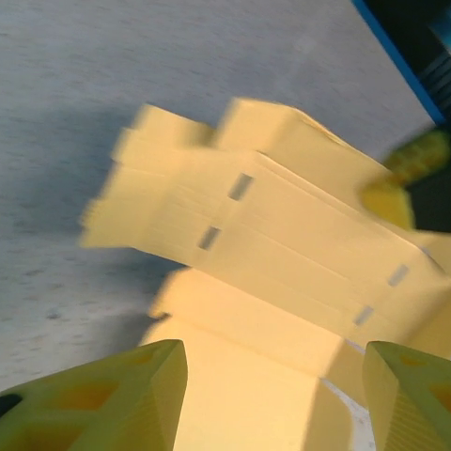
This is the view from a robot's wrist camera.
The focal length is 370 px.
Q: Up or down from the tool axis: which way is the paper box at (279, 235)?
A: It's down in the gripper's frame.
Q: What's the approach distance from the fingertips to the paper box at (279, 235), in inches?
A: 6.7 inches in the pointing direction.
